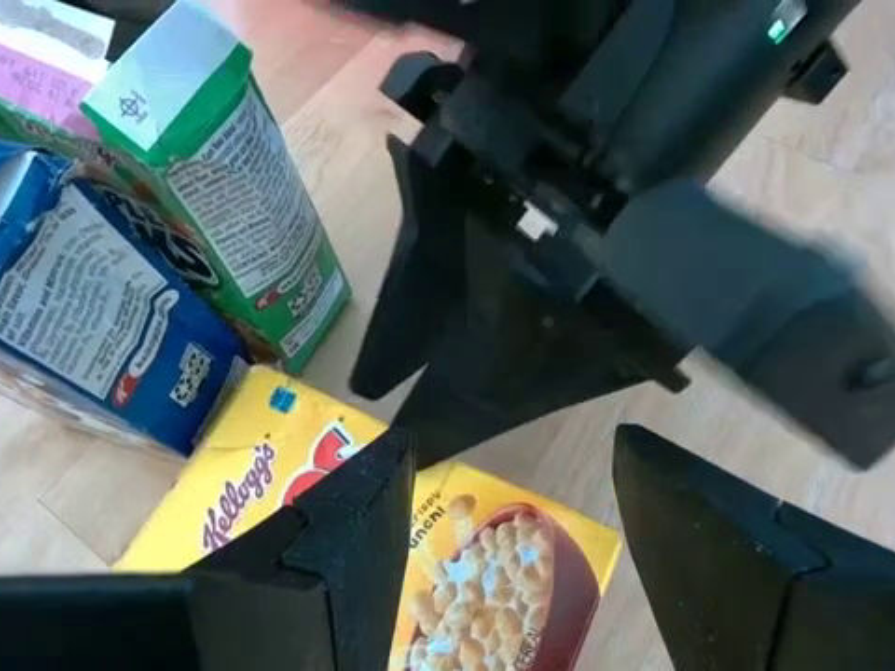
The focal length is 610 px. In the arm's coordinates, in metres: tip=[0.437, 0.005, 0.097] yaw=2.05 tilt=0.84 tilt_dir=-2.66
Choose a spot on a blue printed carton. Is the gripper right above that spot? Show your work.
Blue printed carton: pixel (58, 297)
Spot straight below the gripper: (494, 514)
Offset right in the image ≈ -0.098 m
Offset up in the image ≈ 0.037 m
Image right, in the arm's axes = (cos(yaw), sin(yaw)) = (cos(2.05), sin(2.05)) = (-0.461, 0.887)
Image up, in the arm's axes = (-sin(yaw), cos(yaw)) = (-0.887, -0.461)
Move = offset right × image right + offset up × image up = -0.098 × (-0.461, 0.887) + 0.037 × (-0.887, -0.461) = (0.012, -0.104) m
New position = tip + move = (0.437, 0.005) + (0.012, -0.104) = (0.449, -0.099) m
Distance to move = √(0.012² + (-0.104)²) = 0.105 m
Lined up (within 0.02 m)? 0.105 ≥ 0.02, so no
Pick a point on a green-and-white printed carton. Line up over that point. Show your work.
Green-and-white printed carton: pixel (226, 187)
Spot straight below the gripper: (494, 514)
Offset right in the image ≈ -0.067 m
Offset up in the image ≈ 0.071 m
Image right, in the arm's axes = (cos(yaw), sin(yaw)) = (cos(2.05), sin(2.05)) = (-0.461, 0.887)
Image up, in the arm's axes = (-sin(yaw), cos(yaw)) = (-0.887, -0.461)
Move = offset right × image right + offset up × image up = -0.067 × (-0.461, 0.887) + 0.071 × (-0.887, -0.461) = (-0.032, -0.092) m
New position = tip + move = (0.437, 0.005) + (-0.032, -0.092) = (0.405, -0.087) m
Distance to move = √((-0.032)² + (-0.092)²) = 0.097 m
Lined up already (within 0.02 m)? 0.097 ≥ 0.02, so no
